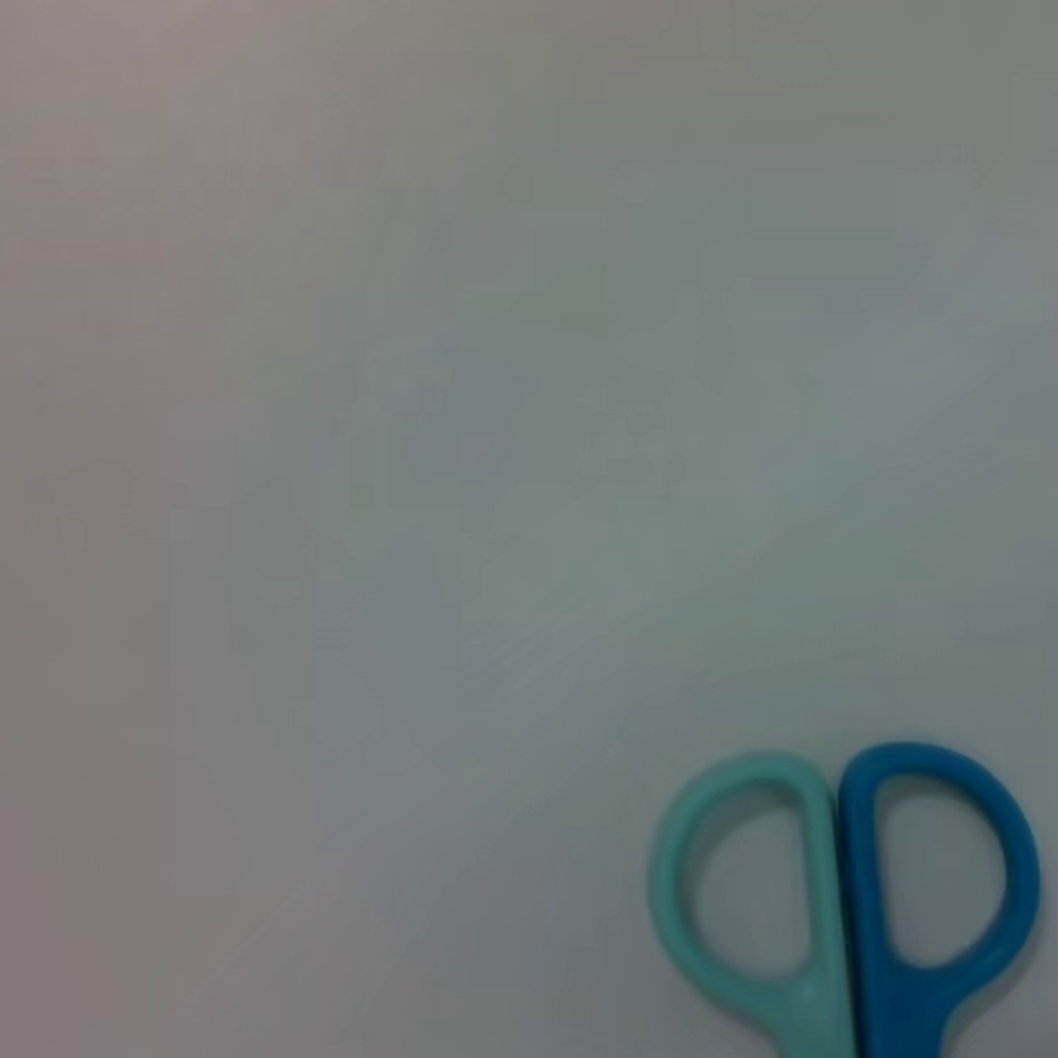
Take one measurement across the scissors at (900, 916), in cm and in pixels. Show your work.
Real size ≈ 5.3 cm
Opposite edges: (652, 916), (1036, 916)
Size in the image = 1036 - 652 = 384 px
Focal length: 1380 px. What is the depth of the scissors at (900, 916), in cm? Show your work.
Distance from the camera = focal length * real size / size in the image = 1380 * 5.3 / 384 = 19.0 cm
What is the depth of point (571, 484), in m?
0.205
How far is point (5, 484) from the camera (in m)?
0.208
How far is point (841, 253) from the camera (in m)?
0.207
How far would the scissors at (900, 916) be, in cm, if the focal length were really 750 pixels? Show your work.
Distance from the camera = focal length * real size / size in the image = 750 * 5.3 / 384 = 10.4 cm
